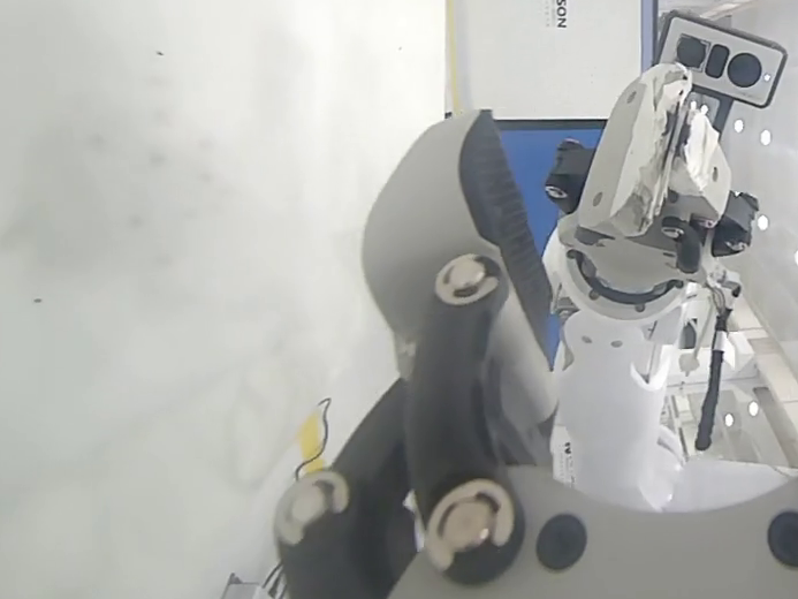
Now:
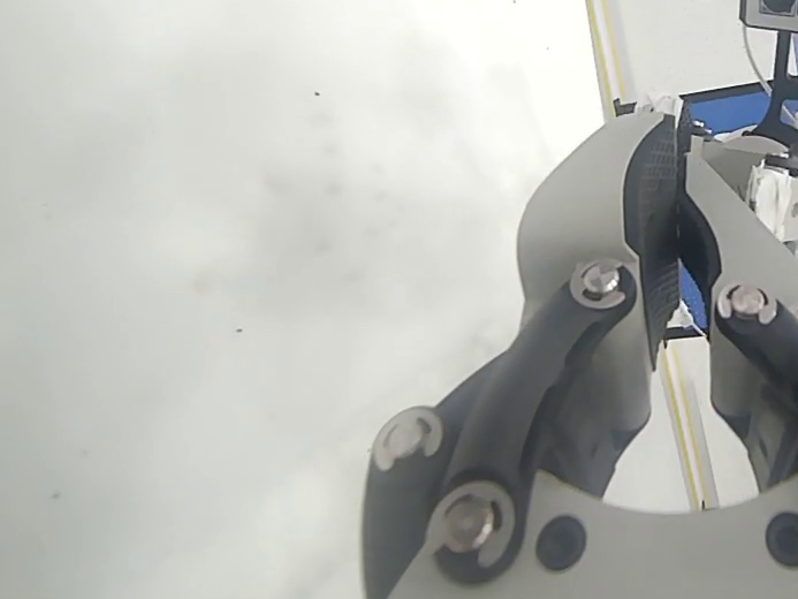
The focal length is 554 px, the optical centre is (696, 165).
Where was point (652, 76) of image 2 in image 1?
[490, 93]
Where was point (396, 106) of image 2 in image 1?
[237, 81]
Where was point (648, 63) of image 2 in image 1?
[489, 80]
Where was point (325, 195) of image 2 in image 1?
[146, 164]
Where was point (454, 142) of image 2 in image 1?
[291, 129]
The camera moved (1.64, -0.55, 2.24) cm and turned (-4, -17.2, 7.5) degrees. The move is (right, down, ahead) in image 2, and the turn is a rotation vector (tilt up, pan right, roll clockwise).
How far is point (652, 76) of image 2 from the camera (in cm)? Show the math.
Same point in image 1: (490, 93)
Lens distortion: small
Corrected for the turn = (490, 93) rotated by (4, 17.2, -7.5) degrees = (654, 75)
Parallax in x = 654 - 652 = 2 px, too small to triangulate
Depth by eye ≈ 317.4 cm
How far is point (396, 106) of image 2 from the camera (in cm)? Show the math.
Same point in image 1: (237, 81)
Lens distortion: too large to triangulate
Depth by eye ≈ 28.5 cm
